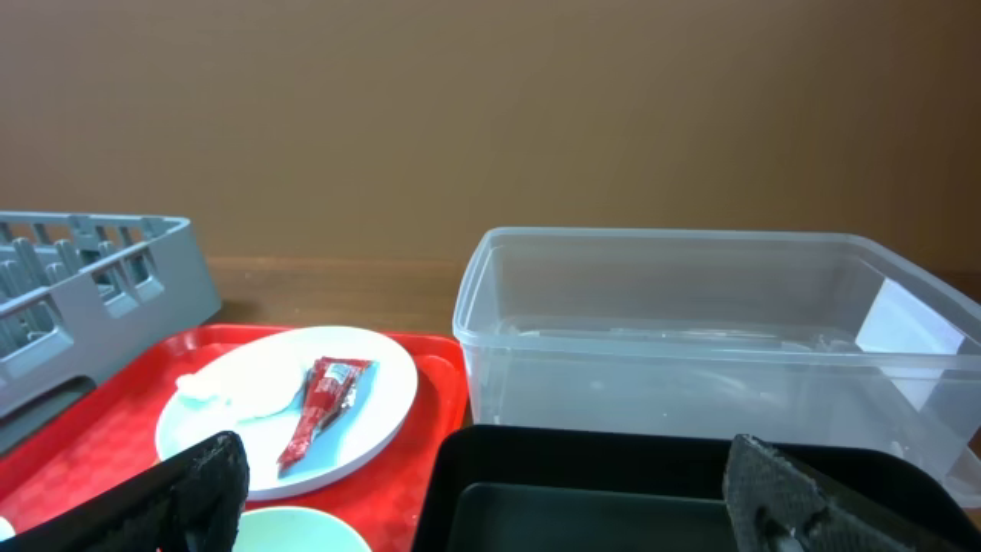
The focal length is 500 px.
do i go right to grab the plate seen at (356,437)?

No

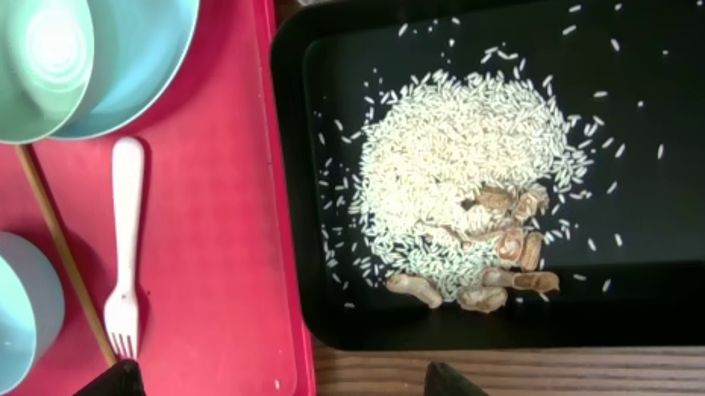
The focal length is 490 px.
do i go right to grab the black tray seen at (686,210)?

Yes

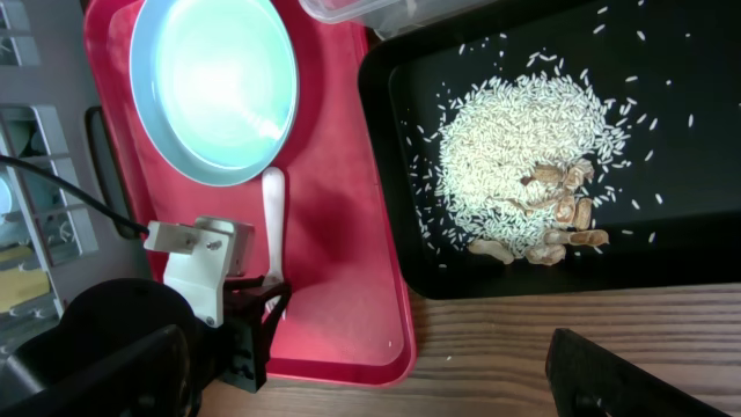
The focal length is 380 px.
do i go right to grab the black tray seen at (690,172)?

Yes

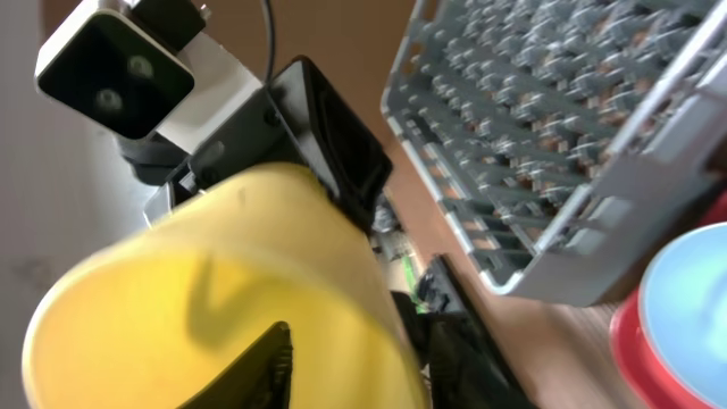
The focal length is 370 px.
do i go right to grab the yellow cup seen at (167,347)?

No

